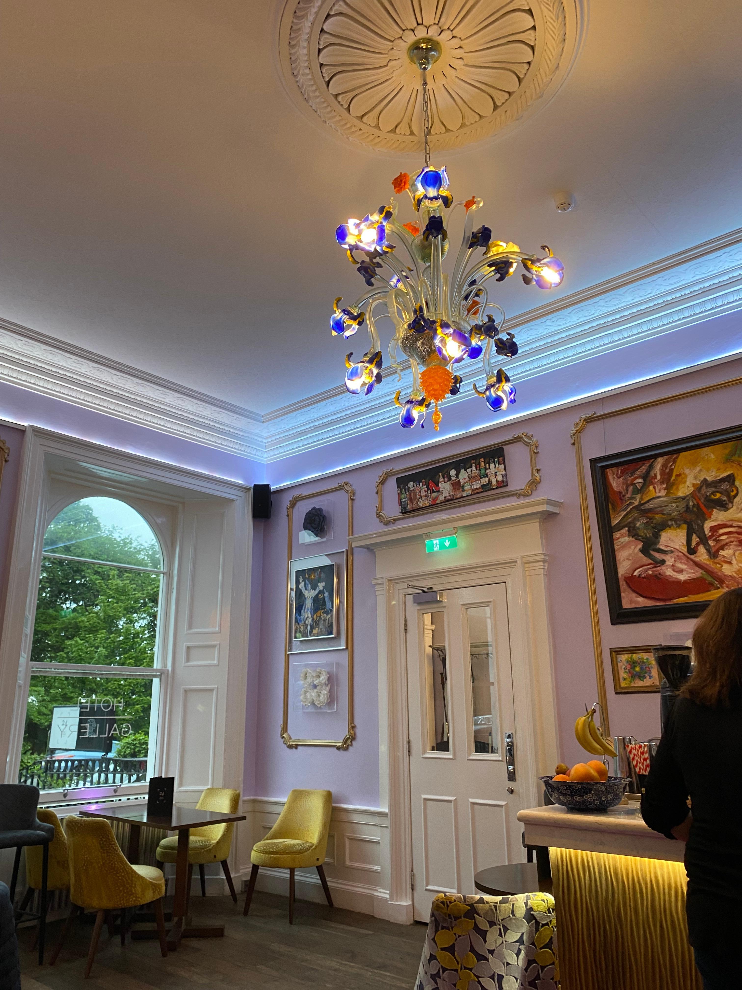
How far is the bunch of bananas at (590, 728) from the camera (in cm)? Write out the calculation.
Endpoints: (594, 704), (615, 756)
Real span ≈ 18.0 cm
Apparent span = √((615 - 594)² + (756 - 704)²) = 56 px
Focal length ≈ 740 px
Distance from the camera = focal length · real span / apparent span = 740 · 18.0 / 56 = 237.9 cm
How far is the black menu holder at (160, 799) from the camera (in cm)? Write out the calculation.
Endpoints: (161, 776), (158, 816)
Real span ≈ 26.9 cm
Apparent span = √((161 - 158)² + (816 - 776)²) = 40 px
Distance from the camera = focal length · real span / apparent span = 740 · 26.9 / 40 = 497.6 cm
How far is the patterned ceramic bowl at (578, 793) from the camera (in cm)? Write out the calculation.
Endpoints: (539, 779), (626, 781)
Real span ≈ 24.5 cm
Apparent span = √((626 - 539)² + (781 - 779)²) = 87 px
Distance from the camera = focal length · real span / apparent span = 740 · 24.5 / 87 = 208.4 cm
